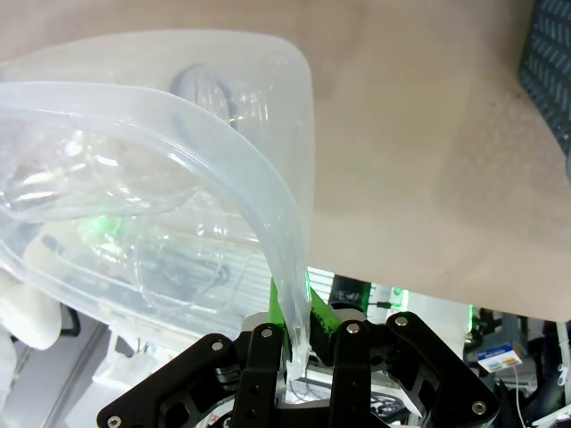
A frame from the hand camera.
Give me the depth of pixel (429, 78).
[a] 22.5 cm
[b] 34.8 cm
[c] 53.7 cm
a
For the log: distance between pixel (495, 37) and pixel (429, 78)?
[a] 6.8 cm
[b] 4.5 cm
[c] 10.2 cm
a
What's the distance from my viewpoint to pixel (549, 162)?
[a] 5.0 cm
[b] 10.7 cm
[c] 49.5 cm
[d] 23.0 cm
d
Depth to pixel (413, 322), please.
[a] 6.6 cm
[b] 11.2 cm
b
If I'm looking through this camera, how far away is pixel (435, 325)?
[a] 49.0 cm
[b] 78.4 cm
a
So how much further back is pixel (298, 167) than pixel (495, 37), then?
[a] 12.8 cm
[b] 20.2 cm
a
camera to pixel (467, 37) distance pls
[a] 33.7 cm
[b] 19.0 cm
b
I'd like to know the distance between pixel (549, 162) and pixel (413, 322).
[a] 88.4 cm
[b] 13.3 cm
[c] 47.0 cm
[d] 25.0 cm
d
